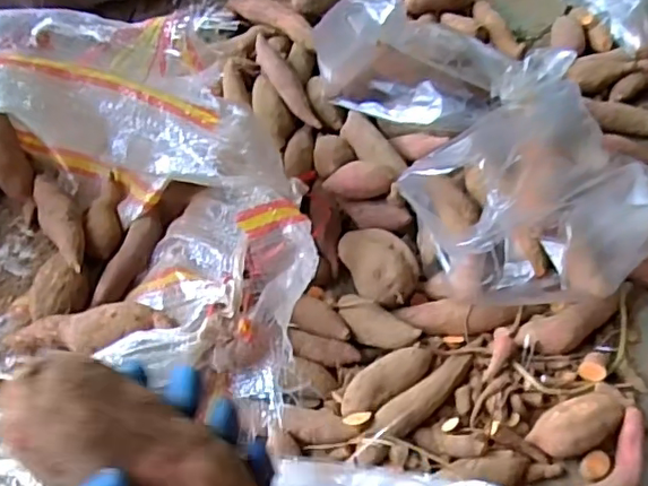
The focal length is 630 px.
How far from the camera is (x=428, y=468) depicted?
493 millimetres

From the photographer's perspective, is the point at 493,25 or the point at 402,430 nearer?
the point at 402,430

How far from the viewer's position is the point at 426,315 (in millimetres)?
560

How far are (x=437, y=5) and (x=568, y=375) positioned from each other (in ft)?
1.635

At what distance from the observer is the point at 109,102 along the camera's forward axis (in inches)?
21.09

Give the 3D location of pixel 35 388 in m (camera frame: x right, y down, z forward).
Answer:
(-0.124, 0.062, 0.272)

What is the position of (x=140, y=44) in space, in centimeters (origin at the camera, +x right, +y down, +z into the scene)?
(-16.5, -17.9, 57.1)

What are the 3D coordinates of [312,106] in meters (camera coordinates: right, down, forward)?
(-0.013, -0.153, 0.710)

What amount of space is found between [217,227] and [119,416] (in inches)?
13.47

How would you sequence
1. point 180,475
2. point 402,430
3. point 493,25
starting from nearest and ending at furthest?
point 180,475
point 402,430
point 493,25

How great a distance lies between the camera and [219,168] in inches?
20.83

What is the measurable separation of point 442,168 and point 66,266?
35.4cm

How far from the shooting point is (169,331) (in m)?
0.521

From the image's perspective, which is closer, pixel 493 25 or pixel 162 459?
pixel 162 459

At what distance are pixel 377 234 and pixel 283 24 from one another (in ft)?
1.067

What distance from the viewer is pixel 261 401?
0.518 metres

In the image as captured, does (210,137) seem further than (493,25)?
No

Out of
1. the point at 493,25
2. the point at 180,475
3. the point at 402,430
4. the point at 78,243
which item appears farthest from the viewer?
the point at 493,25

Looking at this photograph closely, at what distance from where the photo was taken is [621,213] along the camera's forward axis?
0.549m

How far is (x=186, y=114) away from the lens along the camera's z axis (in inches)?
21.19

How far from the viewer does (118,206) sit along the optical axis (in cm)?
64.6

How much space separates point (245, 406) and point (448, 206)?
0.255 m

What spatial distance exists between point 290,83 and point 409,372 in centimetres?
35.6
